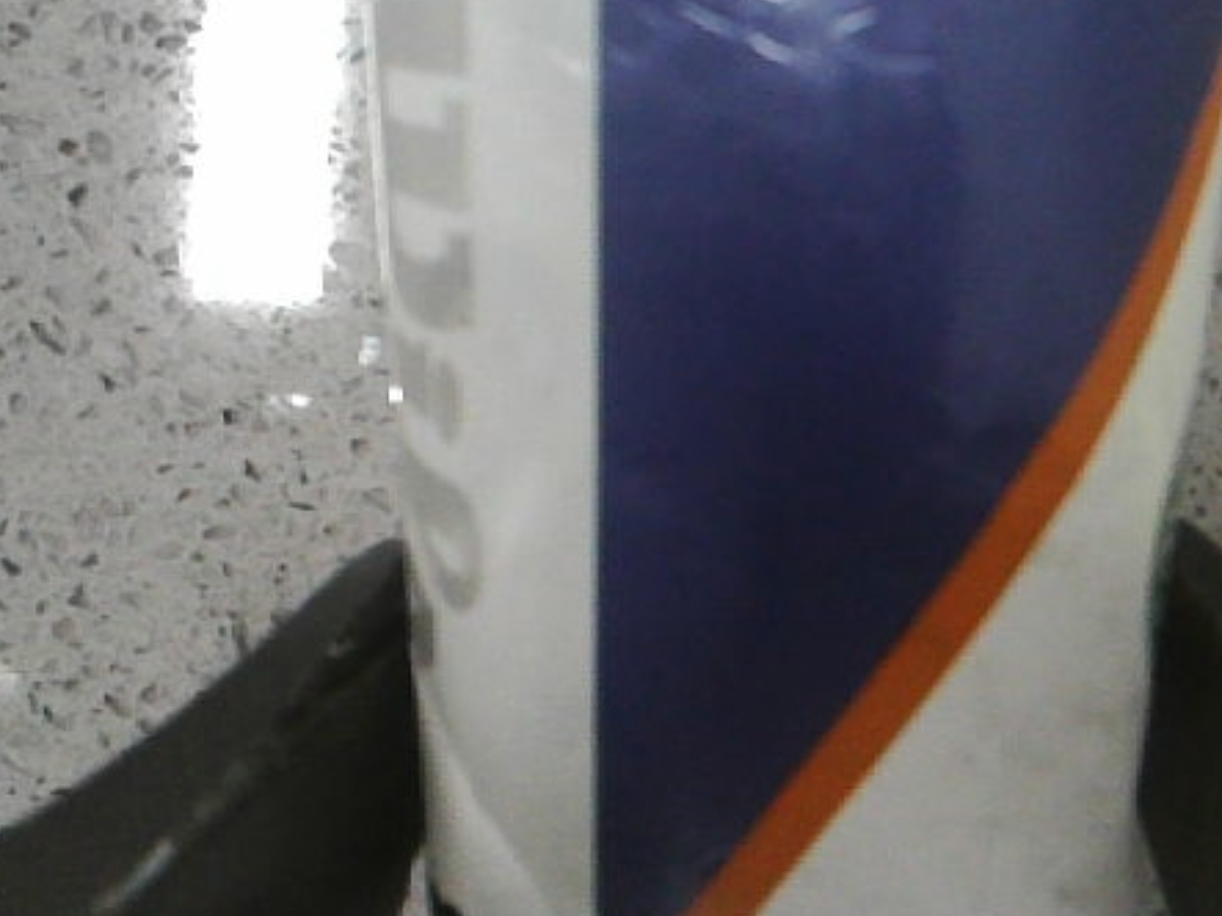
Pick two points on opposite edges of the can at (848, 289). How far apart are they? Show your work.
Real size ≈ 5.2 cm
Edges: (387, 289), (1209, 289)
Size in pixels = 1209 − 387 = 822 px
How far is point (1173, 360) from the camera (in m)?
0.086
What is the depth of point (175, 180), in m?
0.158
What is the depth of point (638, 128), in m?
0.072
